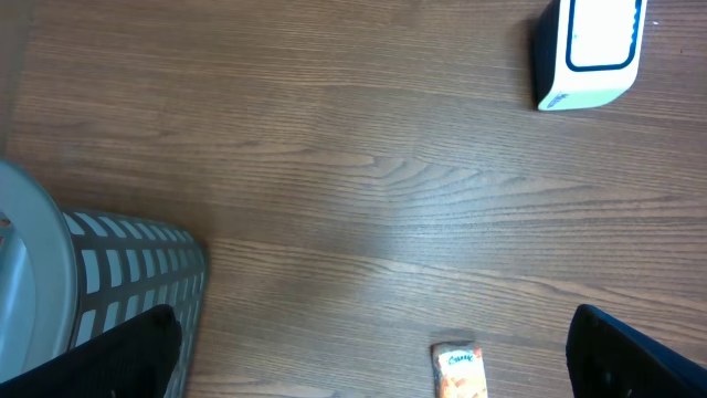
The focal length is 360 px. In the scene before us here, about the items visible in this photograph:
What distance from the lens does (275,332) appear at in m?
0.433

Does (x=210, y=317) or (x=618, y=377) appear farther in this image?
(x=210, y=317)

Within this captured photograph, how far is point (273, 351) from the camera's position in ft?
1.417

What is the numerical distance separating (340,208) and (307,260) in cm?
7.5

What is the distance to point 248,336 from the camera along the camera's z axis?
1.424 feet

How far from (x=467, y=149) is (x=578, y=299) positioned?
0.223m

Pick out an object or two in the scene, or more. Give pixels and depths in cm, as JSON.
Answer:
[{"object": "white slatted basket", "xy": [133, 275], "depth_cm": 25.7}, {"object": "scanner", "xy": [591, 50], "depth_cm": 37.6}]

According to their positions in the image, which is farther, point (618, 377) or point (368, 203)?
point (368, 203)

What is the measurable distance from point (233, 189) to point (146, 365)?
380 mm

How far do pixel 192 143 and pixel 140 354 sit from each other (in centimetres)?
41.6

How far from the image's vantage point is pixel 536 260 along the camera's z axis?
43.2 cm

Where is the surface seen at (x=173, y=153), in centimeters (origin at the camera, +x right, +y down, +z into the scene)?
(-22.9, -5.9, 45.2)

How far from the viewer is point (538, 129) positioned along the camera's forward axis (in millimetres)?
443

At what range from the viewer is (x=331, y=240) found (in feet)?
1.442

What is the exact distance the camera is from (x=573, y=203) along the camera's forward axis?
43.5cm

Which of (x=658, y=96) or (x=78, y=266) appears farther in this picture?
(x=658, y=96)

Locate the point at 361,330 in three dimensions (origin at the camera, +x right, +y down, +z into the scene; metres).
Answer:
(0.008, 0.156, 0.431)

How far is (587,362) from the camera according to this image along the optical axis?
0.279 feet
